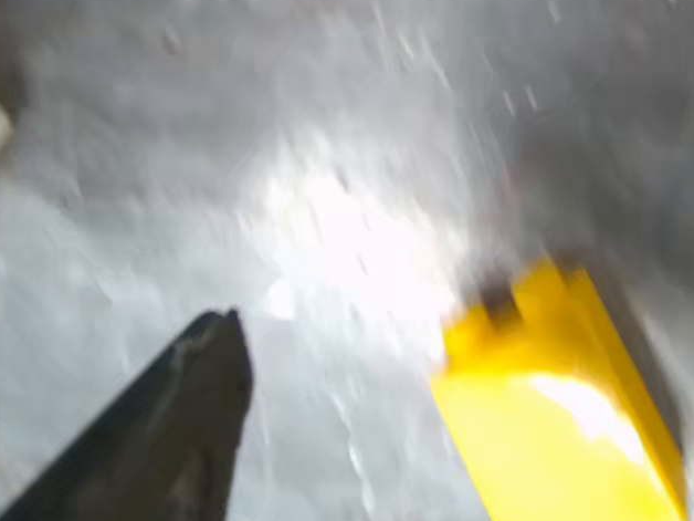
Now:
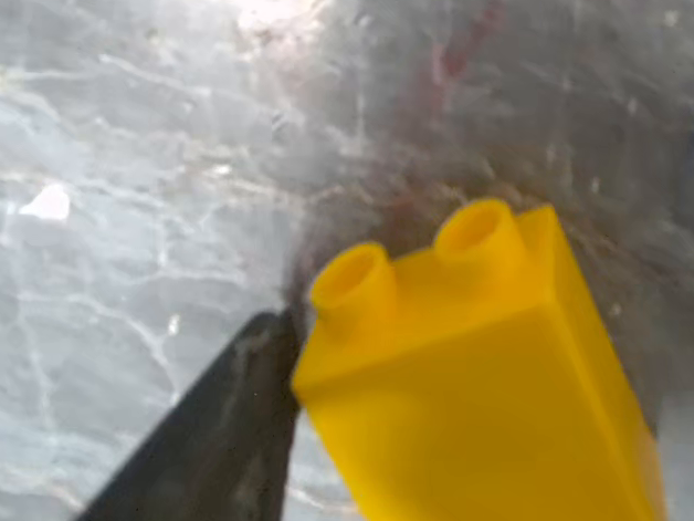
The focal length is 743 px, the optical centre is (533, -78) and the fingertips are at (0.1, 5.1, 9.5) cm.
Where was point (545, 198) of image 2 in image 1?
[579, 261]
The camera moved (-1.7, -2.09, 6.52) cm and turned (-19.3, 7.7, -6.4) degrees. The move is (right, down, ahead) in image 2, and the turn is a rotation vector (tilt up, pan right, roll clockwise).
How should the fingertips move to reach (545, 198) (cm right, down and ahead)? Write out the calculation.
In image 1: (579, 261)
Lens distortion: small
With the camera's turn undone = (579, 261) rotated by (19.3, -7.7, 6.4) degrees = (457, -12)
Disparity in y = -12 - 198 = -210 px
Pixels from centre = -12 - (-78) = 66 px
Depth = (focal length · move down - pixels from centre · move ahead) / disparity = (743 · (-2.09) - 66 · 6.52) / (-210) = (-1552.87 - 430.32) / (-210) = -1983.19 / (-210) = 9.4 cm
Right of the camera ≈ 0.1 cm
Down from the camera ≈ 3.3 cm
From the fingertips = (right, down, depth) - fingertips = (0.1, 3.3, 9.4) - (0.1, 5.1, 9.5) = (0.0, -1.8, -0.1) cm
Would the fingertips close on that exact spot? maybe
